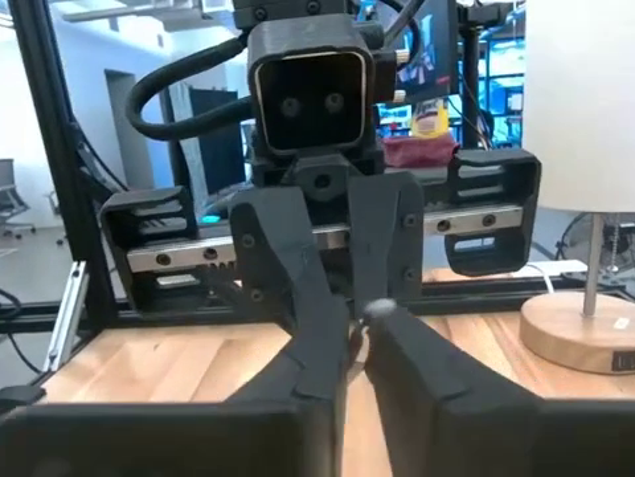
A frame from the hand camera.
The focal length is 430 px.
(1) Which one's nearer, point (x=594, y=137) or point (x=282, y=174)?
A. point (x=282, y=174)
B. point (x=594, y=137)
Solution: A. point (x=282, y=174)
(2) how much deeper in the frame is point (x=629, y=391) than point (x=331, y=329)
A. 0.541 m
B. 0.317 m
Solution: B. 0.317 m
(3) Point (x=105, y=384) is how far from the camera?
A. 1.170 m
B. 1.813 m
C. 0.755 m
D. 0.487 m
Solution: D. 0.487 m
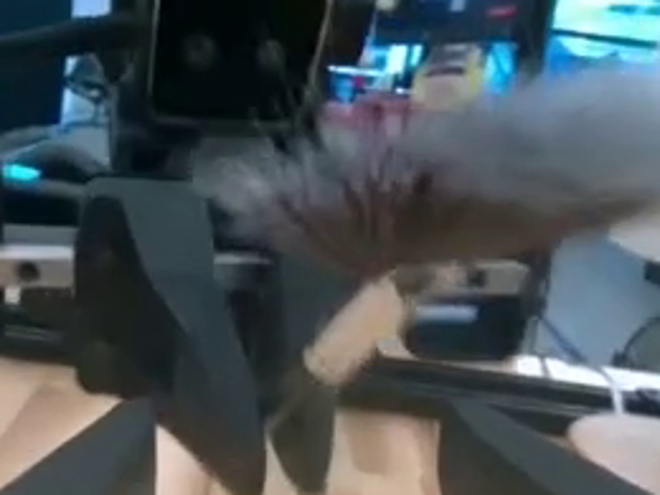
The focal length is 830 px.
(4) Which one's nearer, point (x=209, y=341) or point (x=87, y=232)?
A. point (x=209, y=341)
B. point (x=87, y=232)
Solution: A. point (x=209, y=341)
(5) Point (x=34, y=475) is how far from the camera?
A. 0.108 m
B. 0.075 m
Solution: B. 0.075 m
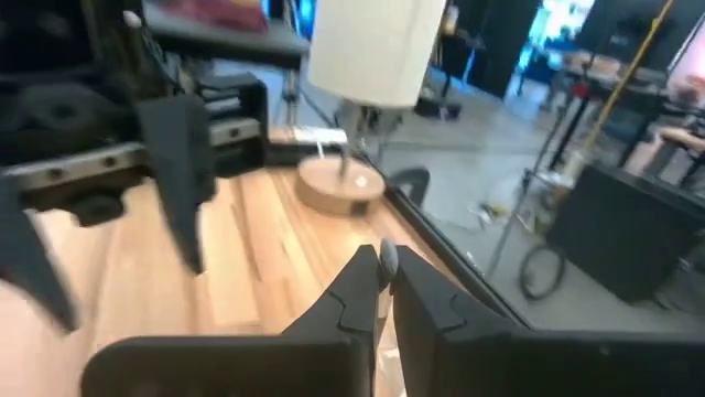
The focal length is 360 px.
(6) Which one's nearer, point (x=451, y=88) or point (x=340, y=302)?
A. point (x=451, y=88)
B. point (x=340, y=302)
Solution: B. point (x=340, y=302)
(7) Point (x=613, y=87) is how far from the camera?
A. 2.307 m
B. 1.082 m
Solution: A. 2.307 m
